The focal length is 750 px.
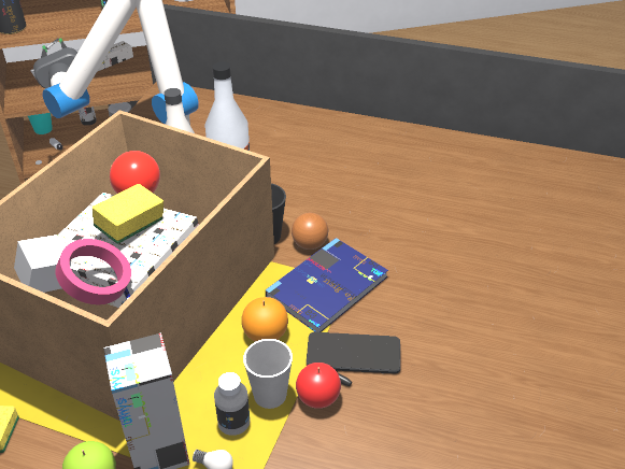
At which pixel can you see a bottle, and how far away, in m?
[231, 404], 1.018 m

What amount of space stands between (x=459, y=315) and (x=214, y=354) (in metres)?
0.406

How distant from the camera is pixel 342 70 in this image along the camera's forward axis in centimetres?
162.4

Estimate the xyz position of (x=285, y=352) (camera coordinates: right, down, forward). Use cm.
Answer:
(-3.9, 17.0, 107.6)

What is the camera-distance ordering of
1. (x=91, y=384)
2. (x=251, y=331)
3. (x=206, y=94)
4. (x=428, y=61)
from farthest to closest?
1. (x=206, y=94)
2. (x=428, y=61)
3. (x=251, y=331)
4. (x=91, y=384)

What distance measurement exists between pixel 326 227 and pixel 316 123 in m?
0.409

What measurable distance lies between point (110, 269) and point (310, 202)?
46.0 centimetres

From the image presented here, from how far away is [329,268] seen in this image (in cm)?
129.0

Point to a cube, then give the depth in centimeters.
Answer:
(39, 263), 106.7 centimeters

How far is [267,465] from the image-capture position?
1029 mm

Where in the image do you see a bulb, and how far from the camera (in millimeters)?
(214, 460), 997 millimeters

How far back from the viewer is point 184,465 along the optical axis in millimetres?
1024

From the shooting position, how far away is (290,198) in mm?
1461

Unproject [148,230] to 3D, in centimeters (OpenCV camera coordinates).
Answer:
(-25.8, -0.6, 117.7)

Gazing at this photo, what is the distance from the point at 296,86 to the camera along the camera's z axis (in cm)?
168.6

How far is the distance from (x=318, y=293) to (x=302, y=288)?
0.095 feet

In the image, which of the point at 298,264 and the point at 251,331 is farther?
the point at 298,264

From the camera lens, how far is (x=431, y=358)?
1166 mm

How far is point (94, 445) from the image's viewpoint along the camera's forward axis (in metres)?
0.985

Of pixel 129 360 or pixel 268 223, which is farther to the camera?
pixel 268 223
